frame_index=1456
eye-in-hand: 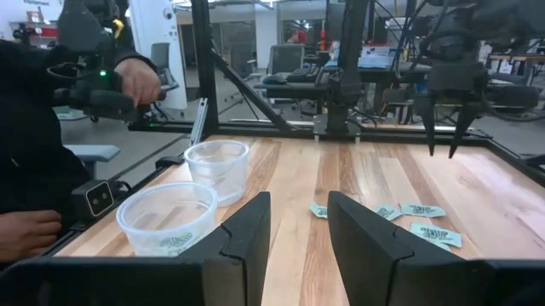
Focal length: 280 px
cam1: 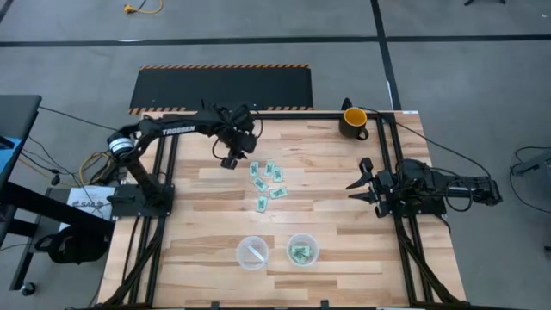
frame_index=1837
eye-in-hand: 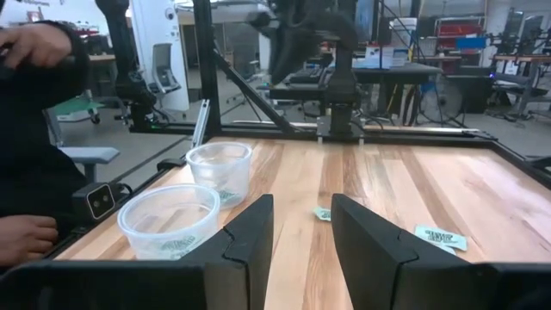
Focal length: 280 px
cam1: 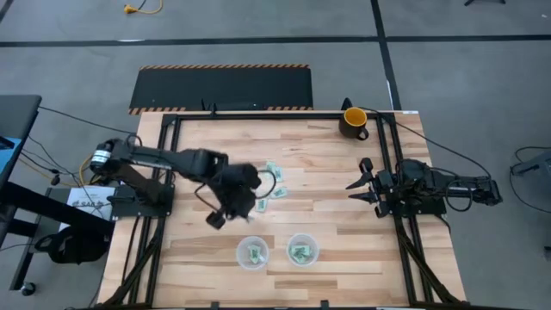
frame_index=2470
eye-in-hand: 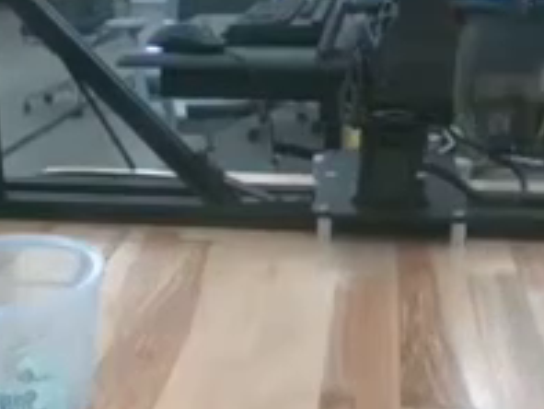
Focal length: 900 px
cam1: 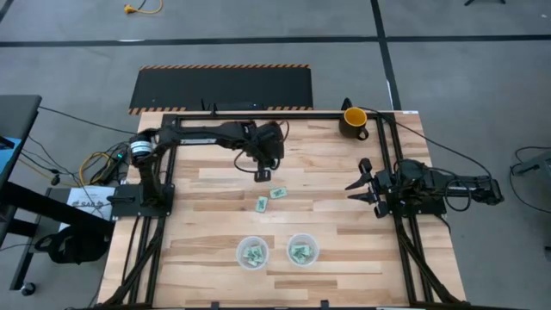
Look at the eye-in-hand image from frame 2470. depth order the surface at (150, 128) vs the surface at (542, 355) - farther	the surface at (150, 128)
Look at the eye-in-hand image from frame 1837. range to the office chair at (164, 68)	3689 millimeters
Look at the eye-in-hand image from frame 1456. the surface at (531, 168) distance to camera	538 millimeters
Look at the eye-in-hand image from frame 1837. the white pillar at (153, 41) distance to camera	3610 millimeters
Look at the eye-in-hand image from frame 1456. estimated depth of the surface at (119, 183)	479 millimeters
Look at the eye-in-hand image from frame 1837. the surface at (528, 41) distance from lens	3507 millimeters
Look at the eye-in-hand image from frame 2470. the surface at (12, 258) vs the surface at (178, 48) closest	the surface at (12, 258)
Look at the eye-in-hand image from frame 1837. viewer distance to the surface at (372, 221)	78 millimeters
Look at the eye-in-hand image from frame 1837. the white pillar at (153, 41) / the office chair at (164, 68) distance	372 millimeters
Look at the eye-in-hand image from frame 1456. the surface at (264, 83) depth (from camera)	1299 millimeters
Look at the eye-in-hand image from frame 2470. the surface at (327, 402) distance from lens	487 millimeters
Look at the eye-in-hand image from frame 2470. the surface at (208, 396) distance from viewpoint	491 millimeters
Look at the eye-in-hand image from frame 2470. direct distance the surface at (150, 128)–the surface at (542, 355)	372 millimeters
